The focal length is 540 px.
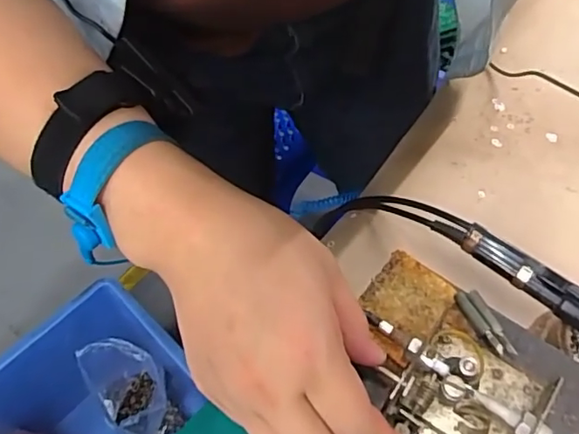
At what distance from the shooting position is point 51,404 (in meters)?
1.020

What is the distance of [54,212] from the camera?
1310 millimetres

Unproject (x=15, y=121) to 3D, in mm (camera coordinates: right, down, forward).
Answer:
(-141, -49, 270)

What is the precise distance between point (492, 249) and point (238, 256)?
7.71 inches

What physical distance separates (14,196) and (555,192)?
3.968 ft

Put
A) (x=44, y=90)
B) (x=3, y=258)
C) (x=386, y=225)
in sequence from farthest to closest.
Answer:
(x=3, y=258) → (x=386, y=225) → (x=44, y=90)

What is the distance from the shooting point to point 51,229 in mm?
1284

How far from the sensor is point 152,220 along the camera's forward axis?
266 mm

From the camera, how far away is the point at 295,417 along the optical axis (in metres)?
0.244

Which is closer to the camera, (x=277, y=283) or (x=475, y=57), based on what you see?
(x=277, y=283)

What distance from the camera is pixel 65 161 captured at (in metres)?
0.273

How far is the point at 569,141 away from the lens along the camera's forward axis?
48.6cm

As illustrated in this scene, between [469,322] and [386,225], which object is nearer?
[469,322]

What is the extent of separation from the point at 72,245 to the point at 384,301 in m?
1.132

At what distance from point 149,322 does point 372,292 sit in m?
0.637

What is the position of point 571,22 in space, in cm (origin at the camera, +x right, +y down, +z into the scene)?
(29.7, -20.8, 57.2)

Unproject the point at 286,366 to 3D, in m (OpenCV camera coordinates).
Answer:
(-0.002, 0.062, 0.235)

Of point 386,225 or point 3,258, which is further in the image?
point 3,258

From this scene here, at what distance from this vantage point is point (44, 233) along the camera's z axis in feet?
4.204

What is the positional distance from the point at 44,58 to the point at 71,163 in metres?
0.059

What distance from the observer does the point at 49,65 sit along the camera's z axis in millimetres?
274

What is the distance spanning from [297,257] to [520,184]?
0.285 m

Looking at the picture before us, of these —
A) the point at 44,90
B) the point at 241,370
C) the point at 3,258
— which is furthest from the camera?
the point at 3,258
